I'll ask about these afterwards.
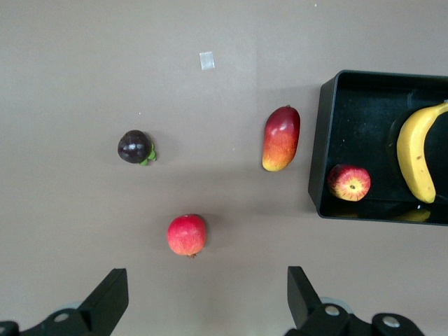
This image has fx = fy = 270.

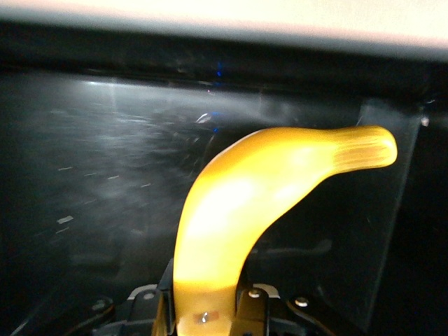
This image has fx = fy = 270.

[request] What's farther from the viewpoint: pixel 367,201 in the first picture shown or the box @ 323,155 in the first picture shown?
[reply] Pixel 367,201 in the first picture shown is deeper.
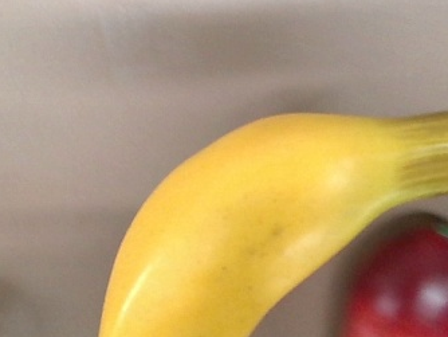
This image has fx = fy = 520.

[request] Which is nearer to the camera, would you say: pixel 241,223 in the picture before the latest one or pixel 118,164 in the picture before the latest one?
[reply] That's pixel 241,223 in the picture before the latest one.
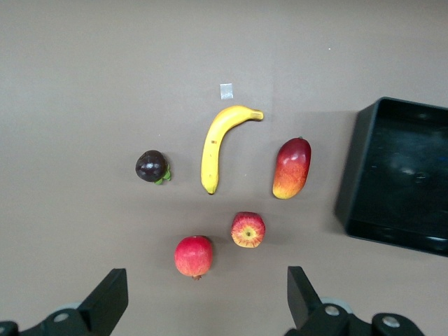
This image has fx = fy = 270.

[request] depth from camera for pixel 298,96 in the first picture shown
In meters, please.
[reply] The camera is 0.511 m from pixel 298,96 in the first picture shown.
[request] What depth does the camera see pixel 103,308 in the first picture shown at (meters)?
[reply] It's roughly 0.121 m from the lens.
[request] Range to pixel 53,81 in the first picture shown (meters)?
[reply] 0.513 m, roughly.
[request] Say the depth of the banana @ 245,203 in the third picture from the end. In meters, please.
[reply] Somewhere near 0.111 m.
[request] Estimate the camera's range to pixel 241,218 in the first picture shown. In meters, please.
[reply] It's about 0.566 m away.
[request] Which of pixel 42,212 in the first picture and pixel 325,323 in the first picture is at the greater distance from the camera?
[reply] It's pixel 42,212 in the first picture.
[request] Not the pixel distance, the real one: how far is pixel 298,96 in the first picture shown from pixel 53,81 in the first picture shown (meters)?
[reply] The distance is about 0.467 m.
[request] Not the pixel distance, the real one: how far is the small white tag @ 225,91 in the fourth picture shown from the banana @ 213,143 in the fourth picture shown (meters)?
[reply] I'd say 0.111 m.
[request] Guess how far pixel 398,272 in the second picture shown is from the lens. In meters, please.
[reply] 0.198 m or so.
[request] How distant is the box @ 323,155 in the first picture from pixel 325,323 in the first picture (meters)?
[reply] Approximately 0.371 m.
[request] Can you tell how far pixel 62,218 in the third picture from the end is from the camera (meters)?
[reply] Approximately 0.194 m.
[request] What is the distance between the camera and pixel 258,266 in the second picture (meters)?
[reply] 0.208 m from the camera.
